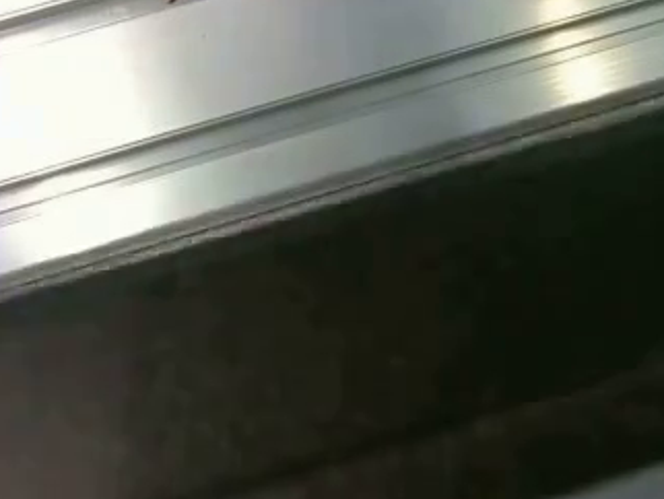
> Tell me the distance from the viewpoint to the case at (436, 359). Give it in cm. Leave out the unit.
18.9
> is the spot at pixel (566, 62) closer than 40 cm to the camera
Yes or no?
yes
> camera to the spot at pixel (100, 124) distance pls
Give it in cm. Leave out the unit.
20.0
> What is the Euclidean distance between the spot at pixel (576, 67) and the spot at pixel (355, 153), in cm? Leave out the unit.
5.9
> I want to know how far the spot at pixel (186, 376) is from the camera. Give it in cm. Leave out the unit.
19.1
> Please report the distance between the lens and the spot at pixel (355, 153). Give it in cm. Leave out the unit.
19.7
